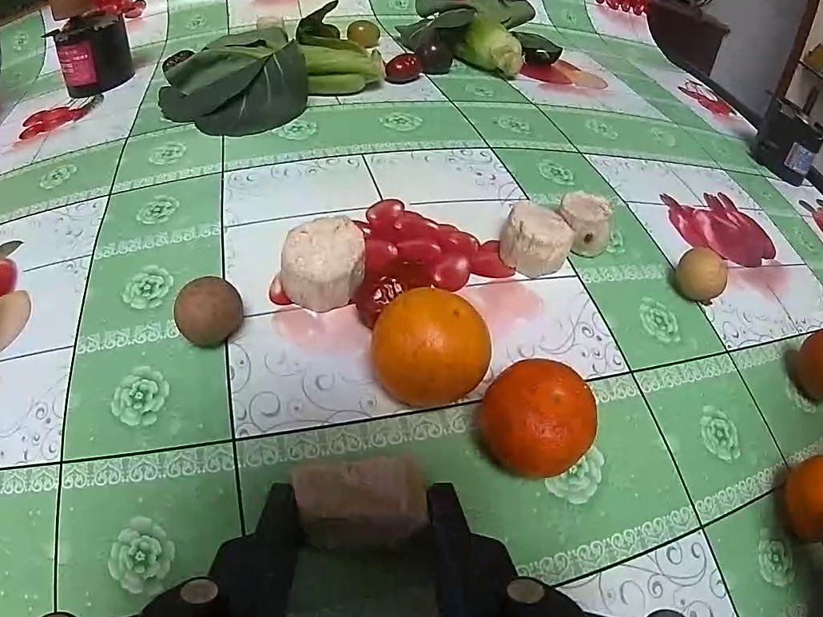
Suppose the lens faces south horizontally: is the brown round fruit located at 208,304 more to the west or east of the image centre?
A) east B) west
A)
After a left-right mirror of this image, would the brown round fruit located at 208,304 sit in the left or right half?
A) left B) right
B)
